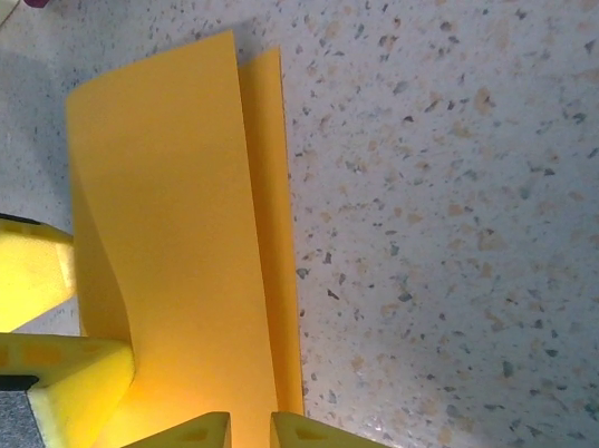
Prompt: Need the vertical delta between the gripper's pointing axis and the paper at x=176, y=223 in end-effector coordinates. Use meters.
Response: 0.024 m up

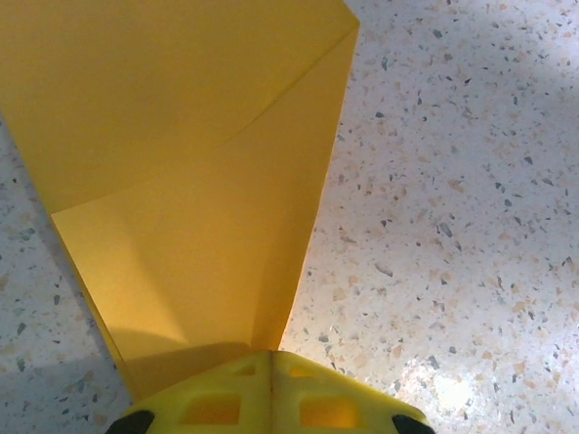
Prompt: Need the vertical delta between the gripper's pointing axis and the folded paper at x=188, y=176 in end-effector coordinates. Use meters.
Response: 0.038 m up

